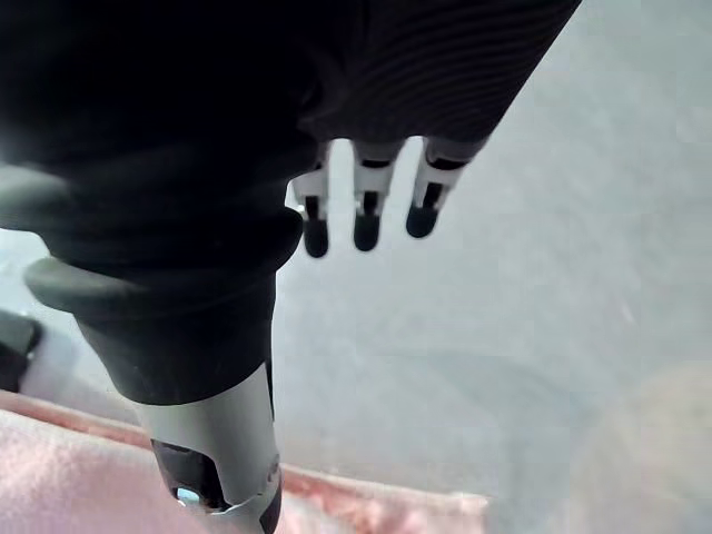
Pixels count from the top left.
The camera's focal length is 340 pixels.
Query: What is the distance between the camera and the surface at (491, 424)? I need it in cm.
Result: 27.2 cm
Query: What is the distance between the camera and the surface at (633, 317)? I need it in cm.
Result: 31.0 cm
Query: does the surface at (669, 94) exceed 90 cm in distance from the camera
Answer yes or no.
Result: no
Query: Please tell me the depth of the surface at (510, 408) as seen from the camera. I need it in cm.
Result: 27.7 cm
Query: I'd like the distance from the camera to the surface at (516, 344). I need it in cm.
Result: 29.0 cm
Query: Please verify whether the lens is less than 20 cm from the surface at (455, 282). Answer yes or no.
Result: no
